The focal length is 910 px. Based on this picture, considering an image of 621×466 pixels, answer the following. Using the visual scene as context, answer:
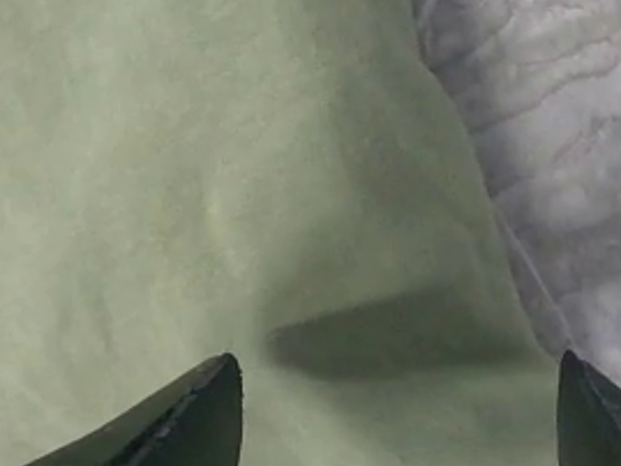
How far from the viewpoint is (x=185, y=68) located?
17.0cm

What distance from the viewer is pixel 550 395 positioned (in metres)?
0.163

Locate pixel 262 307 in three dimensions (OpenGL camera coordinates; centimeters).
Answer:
(-0.9, -1.5, -17.7)

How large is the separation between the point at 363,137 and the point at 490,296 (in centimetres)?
3.6

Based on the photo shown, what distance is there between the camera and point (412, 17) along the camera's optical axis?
149 millimetres

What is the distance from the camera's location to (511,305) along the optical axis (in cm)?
16.1

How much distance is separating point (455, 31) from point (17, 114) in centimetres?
9.5

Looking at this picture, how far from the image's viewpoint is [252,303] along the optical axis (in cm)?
17.7

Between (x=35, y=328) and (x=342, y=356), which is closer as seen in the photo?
(x=342, y=356)

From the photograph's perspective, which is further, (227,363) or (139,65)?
(139,65)

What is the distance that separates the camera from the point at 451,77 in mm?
157

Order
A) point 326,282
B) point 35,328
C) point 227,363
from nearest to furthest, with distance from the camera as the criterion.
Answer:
point 227,363
point 326,282
point 35,328

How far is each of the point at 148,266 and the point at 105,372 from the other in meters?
0.033

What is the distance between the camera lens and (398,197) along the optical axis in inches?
6.18

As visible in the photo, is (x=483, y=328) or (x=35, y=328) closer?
(x=483, y=328)

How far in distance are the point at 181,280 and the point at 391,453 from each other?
5.4cm

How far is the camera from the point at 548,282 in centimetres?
16.2

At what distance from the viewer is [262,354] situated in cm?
18.1

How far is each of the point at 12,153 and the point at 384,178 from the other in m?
0.087

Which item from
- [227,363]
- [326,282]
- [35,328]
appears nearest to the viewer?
[227,363]

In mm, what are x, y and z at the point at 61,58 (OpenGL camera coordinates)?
(-48, 34, -187)

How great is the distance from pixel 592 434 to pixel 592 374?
0.064 ft

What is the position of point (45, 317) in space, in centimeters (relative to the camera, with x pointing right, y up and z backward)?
(-5.9, -1.9, -21.2)
